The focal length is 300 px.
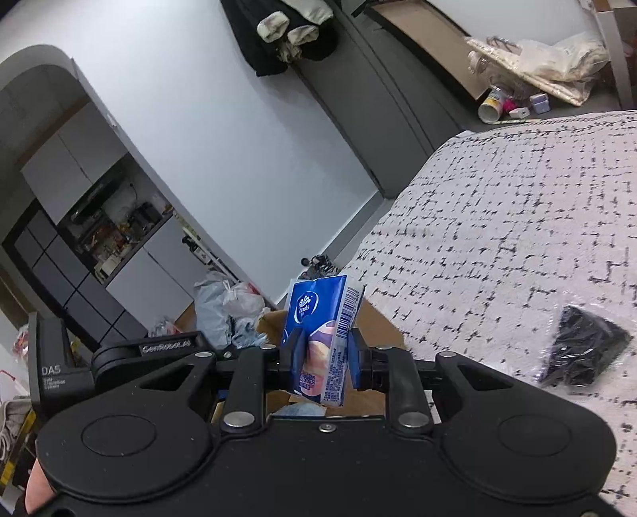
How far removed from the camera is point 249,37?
1.010 meters

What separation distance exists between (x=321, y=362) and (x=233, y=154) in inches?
51.67

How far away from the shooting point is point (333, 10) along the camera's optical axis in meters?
0.921

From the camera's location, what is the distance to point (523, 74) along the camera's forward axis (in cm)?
48.9

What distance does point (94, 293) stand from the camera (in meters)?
2.169

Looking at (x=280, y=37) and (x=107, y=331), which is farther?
(x=107, y=331)

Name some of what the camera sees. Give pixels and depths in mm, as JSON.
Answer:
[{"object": "tissue pack", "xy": [322, 338], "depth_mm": 133}]

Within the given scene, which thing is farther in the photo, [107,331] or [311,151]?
[107,331]

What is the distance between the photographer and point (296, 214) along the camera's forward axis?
1.452m

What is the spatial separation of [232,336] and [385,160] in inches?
48.05

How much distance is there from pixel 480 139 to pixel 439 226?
0.279 meters

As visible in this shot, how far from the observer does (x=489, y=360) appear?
0.224 meters

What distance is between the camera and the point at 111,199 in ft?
7.140

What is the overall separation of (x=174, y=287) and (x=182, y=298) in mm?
119

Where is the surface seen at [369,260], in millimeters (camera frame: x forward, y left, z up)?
(460, -66, 3)

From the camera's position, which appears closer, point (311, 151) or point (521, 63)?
point (521, 63)

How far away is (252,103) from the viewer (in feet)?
4.137

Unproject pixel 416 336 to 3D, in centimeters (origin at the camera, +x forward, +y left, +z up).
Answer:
(30.6, -9.7, -8.1)
